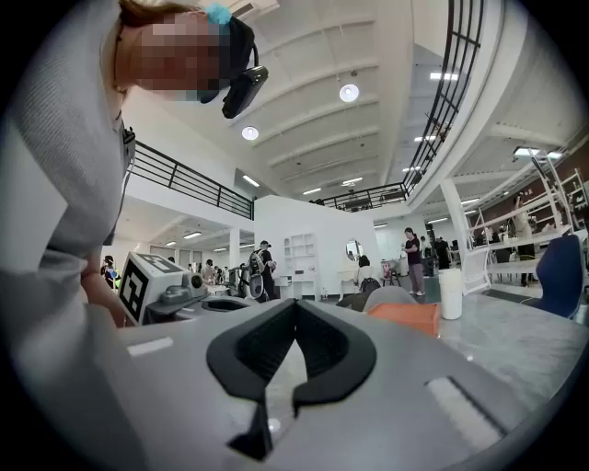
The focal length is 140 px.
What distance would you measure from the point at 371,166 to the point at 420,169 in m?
3.848

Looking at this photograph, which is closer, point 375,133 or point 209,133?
point 209,133

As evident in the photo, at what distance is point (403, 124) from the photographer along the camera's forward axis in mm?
3224

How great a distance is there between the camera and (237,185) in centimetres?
659.2

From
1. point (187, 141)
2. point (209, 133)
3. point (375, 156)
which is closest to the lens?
point (187, 141)

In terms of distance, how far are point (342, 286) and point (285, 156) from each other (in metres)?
6.025

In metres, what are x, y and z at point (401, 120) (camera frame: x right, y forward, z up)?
(3.295, 3.074, 3.580)

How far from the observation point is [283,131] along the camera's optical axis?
4.865 meters

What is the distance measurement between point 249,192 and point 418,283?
799.1 cm

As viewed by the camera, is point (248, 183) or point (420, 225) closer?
point (420, 225)

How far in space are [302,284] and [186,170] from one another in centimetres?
459.5

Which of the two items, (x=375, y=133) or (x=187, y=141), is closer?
(x=187, y=141)

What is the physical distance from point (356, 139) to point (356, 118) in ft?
3.240

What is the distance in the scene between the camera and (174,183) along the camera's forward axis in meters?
2.671

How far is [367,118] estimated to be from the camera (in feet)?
13.885

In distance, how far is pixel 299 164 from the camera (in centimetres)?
663.2

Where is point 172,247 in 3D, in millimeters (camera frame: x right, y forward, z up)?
(-6375, 5575, -814)

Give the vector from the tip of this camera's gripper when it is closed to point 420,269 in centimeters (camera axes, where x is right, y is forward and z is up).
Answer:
(255.2, 219.8, -72.8)

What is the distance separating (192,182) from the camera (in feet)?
10.657

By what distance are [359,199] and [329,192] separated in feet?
12.320

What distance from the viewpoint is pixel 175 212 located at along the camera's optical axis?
2.682 m

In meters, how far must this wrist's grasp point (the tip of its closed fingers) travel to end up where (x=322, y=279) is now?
3.817

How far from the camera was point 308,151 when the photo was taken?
5768 millimetres

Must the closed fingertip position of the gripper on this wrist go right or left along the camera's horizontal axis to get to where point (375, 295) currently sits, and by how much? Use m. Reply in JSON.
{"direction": "right", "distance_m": 0.531}

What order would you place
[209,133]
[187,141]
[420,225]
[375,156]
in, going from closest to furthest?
1. [187,141]
2. [209,133]
3. [420,225]
4. [375,156]

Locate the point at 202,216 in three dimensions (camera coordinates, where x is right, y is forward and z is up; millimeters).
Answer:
(-2498, 3197, 399)

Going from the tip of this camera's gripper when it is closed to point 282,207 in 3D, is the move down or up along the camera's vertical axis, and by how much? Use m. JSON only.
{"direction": "up", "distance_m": 0.875}
